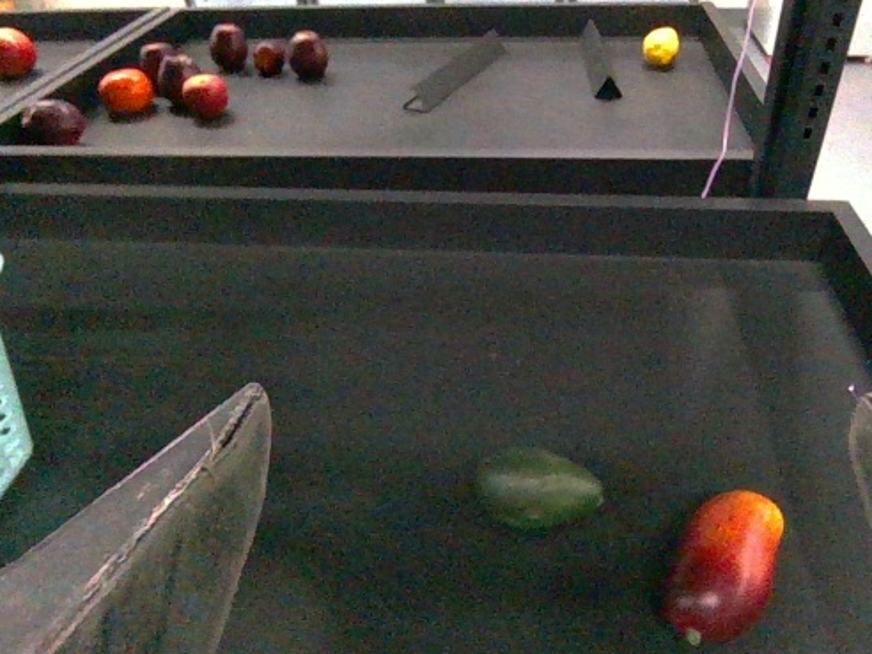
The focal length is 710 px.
The maximum extent of the green fruit at 539,490 is roughly 9.4 centimetres.
From the image, the width of the green fruit at 539,490 is estimated at 5.8 centimetres.
The green fruit at 539,490 sits 51.6 centimetres from the camera.
Looking through the camera, the darker red fruit at 724,562 is about 45.9 centimetres away.
